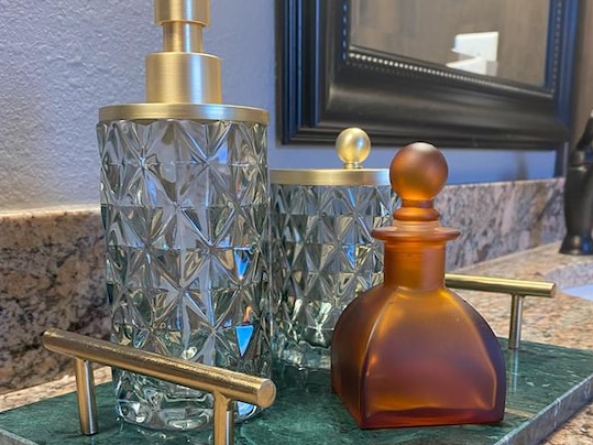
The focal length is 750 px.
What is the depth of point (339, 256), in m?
0.478
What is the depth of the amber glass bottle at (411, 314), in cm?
37.4
